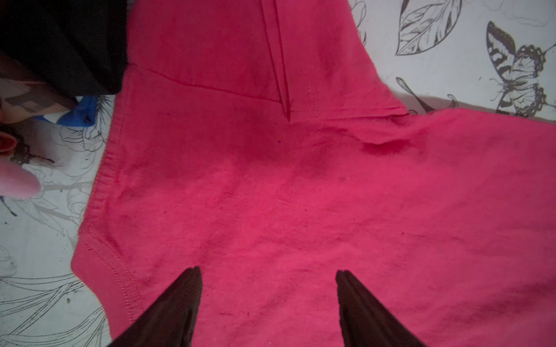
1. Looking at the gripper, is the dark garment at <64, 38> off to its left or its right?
left
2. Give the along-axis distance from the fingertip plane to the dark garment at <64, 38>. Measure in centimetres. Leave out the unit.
6.0
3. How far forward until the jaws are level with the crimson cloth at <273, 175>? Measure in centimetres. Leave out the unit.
7.0
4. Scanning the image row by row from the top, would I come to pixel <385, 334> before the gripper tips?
no
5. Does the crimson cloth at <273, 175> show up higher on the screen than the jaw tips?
yes
